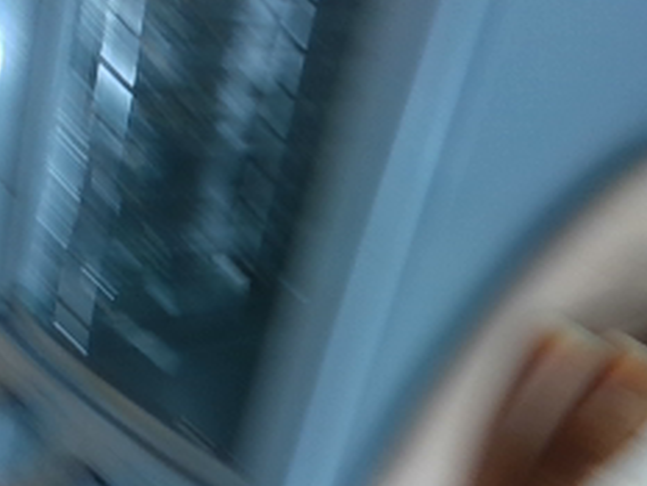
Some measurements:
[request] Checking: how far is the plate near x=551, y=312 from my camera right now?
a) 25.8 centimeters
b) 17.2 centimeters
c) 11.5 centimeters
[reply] a
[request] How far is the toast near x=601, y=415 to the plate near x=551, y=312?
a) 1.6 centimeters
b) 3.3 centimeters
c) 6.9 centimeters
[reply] b
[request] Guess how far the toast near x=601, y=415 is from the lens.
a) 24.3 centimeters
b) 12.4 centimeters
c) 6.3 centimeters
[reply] a
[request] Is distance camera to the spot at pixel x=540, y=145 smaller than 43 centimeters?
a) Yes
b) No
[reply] a
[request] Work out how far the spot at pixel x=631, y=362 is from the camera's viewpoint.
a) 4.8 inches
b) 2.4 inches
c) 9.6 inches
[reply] c
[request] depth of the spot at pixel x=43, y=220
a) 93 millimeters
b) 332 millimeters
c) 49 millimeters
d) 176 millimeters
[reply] b
